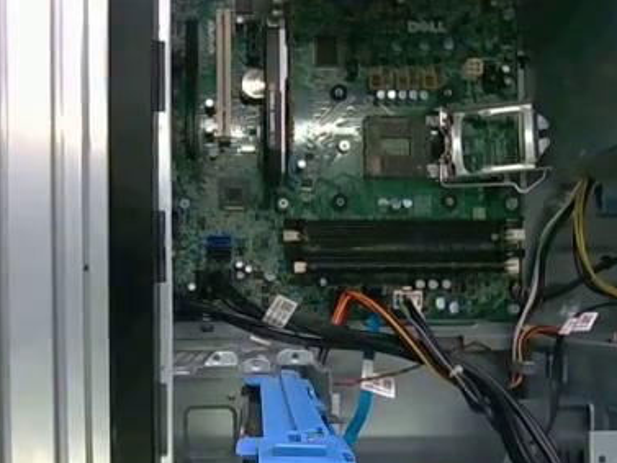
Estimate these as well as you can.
(1) What's the camera depth reading for the surface at (174, 13)? Measure in meters. Roughly is fine.
Solution: 0.45 m
(2) I'd like the distance from the camera to the surface at (426, 72). Measure in meters. Roughly is fine.
Solution: 0.46 m
(3) Would you say the surface at (436, 203) lies more than 0.3 m from where the camera is? Yes or no?
Solution: yes
(4) How far back from the lens is the surface at (449, 198)? Measure in meters. Roughly is fine.
Solution: 0.46 m
(5) What distance is the surface at (457, 146) from the camera at? Measure in meters. Roughly is fine.
Solution: 0.46 m
(6) What's the distance to the surface at (100, 404) from the camera position? Measure in meters. Roughly is fine.
Solution: 0.44 m
